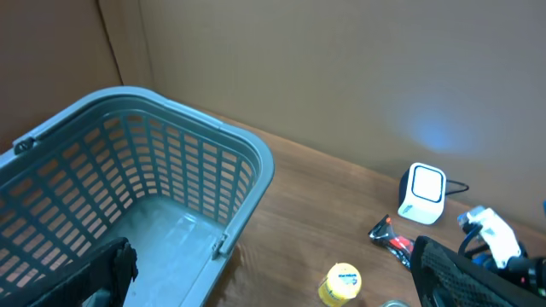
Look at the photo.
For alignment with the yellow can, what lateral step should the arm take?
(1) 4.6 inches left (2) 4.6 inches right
(2)
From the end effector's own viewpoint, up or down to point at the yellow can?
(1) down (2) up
(1)
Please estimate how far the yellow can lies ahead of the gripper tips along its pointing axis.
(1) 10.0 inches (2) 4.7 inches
(1)
